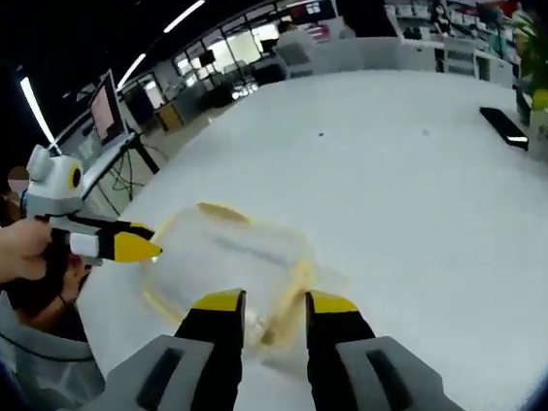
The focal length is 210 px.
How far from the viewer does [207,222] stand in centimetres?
31.3

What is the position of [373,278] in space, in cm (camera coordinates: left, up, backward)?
(-9.5, -7.0, -17.2)

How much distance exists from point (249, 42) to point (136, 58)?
10.020ft

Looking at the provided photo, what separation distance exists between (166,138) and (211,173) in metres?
4.72

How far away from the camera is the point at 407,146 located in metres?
0.28

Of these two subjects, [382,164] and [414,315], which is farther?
[382,164]

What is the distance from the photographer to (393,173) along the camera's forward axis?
0.25 meters

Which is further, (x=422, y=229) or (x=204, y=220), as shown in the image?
(x=204, y=220)

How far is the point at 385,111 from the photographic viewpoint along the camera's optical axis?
38.0 centimetres

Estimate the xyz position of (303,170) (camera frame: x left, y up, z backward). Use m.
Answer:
(-0.047, 0.055, -0.322)

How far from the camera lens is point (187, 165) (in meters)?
0.51

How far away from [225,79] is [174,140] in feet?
6.62

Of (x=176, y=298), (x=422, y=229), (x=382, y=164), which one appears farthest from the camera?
(x=382, y=164)

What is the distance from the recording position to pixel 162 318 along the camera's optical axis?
211 millimetres

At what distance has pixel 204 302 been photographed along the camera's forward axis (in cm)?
9.0

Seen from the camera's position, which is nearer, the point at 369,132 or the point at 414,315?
the point at 414,315

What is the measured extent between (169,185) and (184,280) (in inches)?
12.13

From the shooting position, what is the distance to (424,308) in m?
0.13

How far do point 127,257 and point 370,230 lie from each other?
0.25m

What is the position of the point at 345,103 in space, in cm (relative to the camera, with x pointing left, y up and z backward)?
(-18.6, 26.3, -46.5)

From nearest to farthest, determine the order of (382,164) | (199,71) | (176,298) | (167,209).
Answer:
(176,298)
(382,164)
(167,209)
(199,71)

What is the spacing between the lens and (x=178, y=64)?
13.955ft

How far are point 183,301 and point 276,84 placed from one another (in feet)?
3.30
